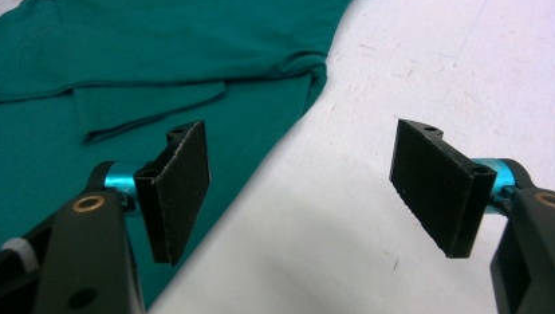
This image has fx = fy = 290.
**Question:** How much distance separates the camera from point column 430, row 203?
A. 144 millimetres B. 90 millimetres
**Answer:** B

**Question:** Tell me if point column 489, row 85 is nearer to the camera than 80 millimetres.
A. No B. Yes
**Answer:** A

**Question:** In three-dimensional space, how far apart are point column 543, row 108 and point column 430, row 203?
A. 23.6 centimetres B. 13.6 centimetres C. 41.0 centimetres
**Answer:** B

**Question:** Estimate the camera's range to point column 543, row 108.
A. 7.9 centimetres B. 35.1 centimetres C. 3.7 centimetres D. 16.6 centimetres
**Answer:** D

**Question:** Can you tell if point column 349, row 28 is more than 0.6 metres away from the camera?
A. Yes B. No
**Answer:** B

